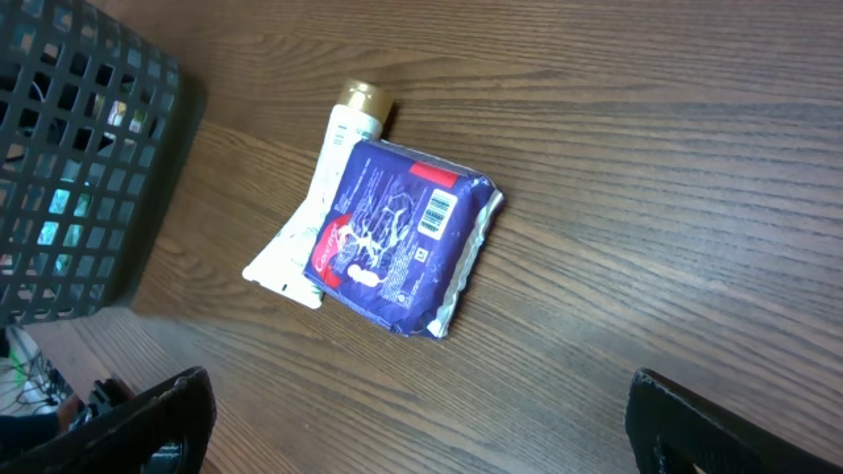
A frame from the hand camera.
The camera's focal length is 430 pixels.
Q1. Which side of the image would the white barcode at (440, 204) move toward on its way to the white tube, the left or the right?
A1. left

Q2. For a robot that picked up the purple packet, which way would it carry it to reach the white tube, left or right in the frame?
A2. left

